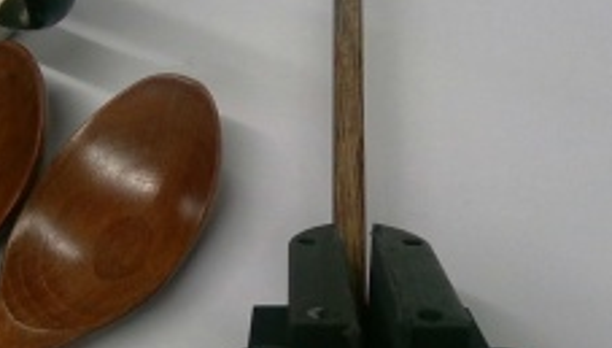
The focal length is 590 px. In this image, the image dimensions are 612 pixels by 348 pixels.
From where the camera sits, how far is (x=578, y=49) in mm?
166

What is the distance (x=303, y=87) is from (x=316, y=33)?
20mm

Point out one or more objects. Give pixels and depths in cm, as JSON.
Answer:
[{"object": "white worktop", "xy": [559, 68], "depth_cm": 16.3}]

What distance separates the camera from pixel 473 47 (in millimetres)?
168

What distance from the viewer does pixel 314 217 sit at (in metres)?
0.141

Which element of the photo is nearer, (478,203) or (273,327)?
(273,327)

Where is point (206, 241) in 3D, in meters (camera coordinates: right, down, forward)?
(-0.024, 0.016, 0.138)

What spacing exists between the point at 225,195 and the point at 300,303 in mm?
70

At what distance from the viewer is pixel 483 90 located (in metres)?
0.160

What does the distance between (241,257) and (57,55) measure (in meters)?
0.087

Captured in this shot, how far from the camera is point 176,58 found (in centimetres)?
17.1

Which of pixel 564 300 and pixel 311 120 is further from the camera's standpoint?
pixel 311 120

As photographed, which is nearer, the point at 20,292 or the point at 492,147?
the point at 20,292

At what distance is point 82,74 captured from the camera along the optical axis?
0.553ft

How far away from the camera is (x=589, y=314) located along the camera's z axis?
125mm

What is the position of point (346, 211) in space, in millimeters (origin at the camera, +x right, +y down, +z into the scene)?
(7, 7, 105)

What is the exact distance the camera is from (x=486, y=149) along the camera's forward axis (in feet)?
0.490

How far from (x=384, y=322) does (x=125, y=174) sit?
0.266ft
